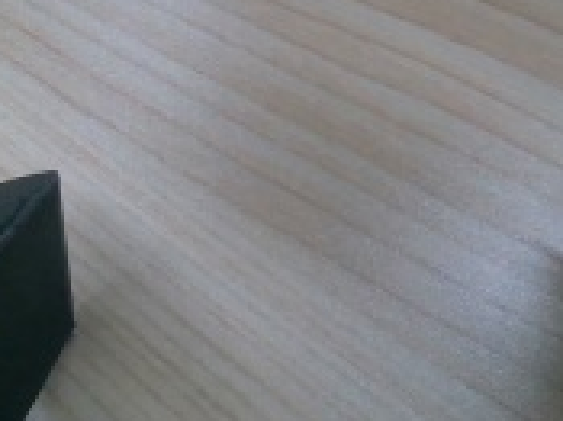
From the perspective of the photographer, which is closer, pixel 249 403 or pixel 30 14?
pixel 249 403

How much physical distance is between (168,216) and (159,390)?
26mm

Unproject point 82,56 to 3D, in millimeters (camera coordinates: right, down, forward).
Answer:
(-36, -28, 123)

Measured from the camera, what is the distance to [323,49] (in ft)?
0.404

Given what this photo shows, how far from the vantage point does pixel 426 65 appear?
122 millimetres

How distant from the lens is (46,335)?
0.088 metres

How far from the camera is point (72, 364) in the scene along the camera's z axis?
0.329 feet

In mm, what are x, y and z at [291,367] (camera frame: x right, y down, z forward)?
(1, 22, 100)

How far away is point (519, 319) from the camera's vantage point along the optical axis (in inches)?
4.06

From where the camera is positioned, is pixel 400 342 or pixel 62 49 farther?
pixel 62 49

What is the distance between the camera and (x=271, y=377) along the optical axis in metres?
0.100

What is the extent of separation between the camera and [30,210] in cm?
7.7

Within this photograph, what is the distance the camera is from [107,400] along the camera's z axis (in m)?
0.099

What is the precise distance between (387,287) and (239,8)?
0.059 meters

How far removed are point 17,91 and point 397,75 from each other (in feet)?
0.216

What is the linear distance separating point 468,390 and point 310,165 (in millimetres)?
41

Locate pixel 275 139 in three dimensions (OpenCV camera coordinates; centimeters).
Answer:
(-0.1, -1.2, 11.6)

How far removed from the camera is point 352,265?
0.106 m

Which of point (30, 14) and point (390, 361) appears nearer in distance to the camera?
point (390, 361)
